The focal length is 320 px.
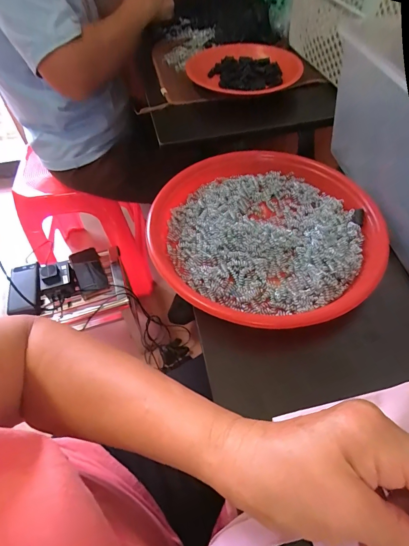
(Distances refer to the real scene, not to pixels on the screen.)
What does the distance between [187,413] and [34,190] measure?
86.3 cm

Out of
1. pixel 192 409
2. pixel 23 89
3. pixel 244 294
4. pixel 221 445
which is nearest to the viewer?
pixel 221 445

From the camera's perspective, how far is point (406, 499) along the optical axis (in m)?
0.189

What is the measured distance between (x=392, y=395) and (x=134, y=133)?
2.347 feet

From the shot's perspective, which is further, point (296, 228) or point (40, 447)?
point (296, 228)

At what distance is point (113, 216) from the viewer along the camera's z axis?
1.007 metres

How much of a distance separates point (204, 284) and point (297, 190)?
0.176 metres

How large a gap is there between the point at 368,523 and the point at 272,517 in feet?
0.144

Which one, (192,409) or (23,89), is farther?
(23,89)

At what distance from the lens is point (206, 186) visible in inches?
15.70

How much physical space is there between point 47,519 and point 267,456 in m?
0.118

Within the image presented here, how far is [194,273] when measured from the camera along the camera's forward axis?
0.319 m

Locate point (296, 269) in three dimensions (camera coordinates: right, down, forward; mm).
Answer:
(92, -4, 321)

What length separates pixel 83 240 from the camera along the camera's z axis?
148.5 cm

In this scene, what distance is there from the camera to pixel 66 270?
841mm

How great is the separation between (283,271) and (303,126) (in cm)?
32.6

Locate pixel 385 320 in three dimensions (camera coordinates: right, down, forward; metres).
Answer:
(0.182, 0.048, 0.324)

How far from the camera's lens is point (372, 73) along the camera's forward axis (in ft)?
1.191

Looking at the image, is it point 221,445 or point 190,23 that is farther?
point 190,23

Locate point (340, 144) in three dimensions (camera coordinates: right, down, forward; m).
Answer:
(0.181, -0.171, 0.430)

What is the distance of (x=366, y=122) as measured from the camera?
0.402 m

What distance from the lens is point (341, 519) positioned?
0.485 feet

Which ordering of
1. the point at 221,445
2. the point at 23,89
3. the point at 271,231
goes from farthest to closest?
the point at 23,89 > the point at 271,231 > the point at 221,445
